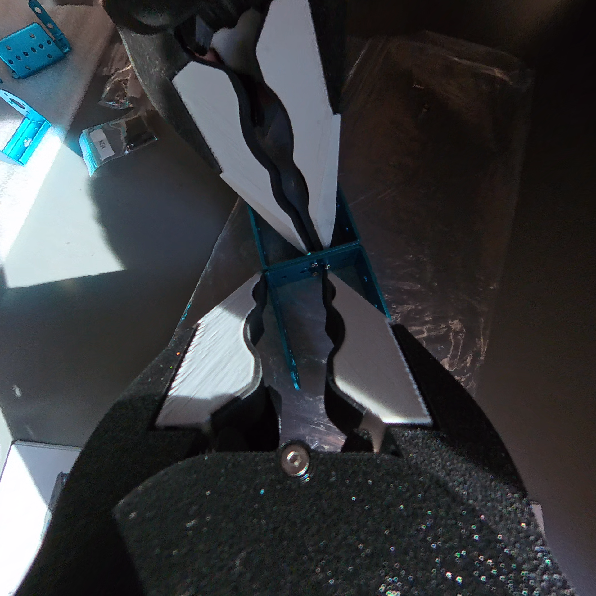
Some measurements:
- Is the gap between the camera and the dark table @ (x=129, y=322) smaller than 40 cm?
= yes
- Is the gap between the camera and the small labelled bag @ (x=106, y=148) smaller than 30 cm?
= yes
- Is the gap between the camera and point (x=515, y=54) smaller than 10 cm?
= no
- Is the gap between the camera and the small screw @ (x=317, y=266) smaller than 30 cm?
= yes
